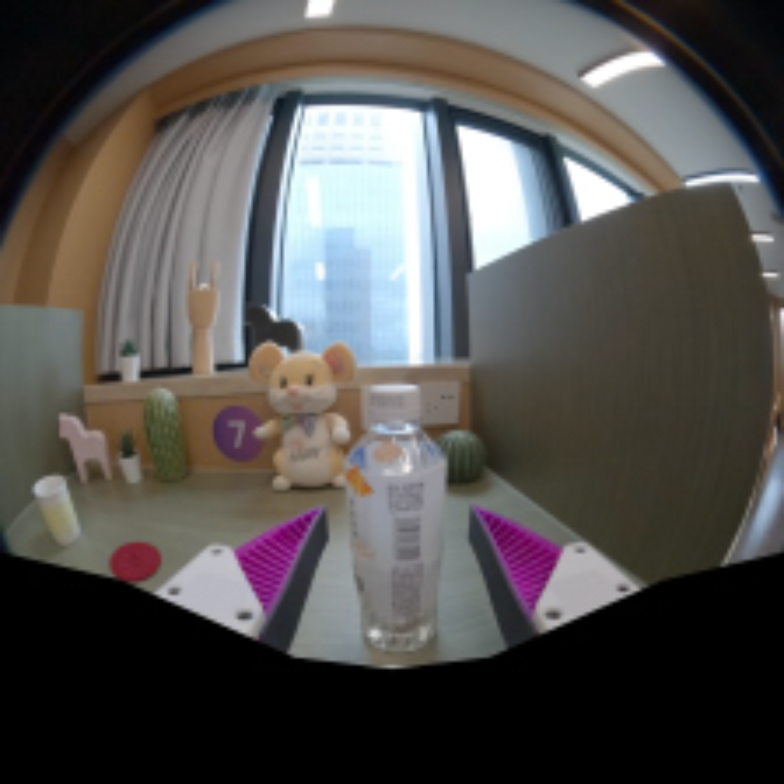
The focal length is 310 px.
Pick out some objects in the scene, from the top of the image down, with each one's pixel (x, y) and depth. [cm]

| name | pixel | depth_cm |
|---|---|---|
| wooden hand model | [204, 302] | 60.4 |
| black horse figurine | [260, 323] | 61.3 |
| plush mouse toy | [302, 386] | 48.5 |
| white power socket | [439, 400] | 63.5 |
| green cactus ornament | [162, 425] | 45.7 |
| round green cactus | [463, 453] | 51.5 |
| clear plastic bottle | [397, 477] | 16.3 |

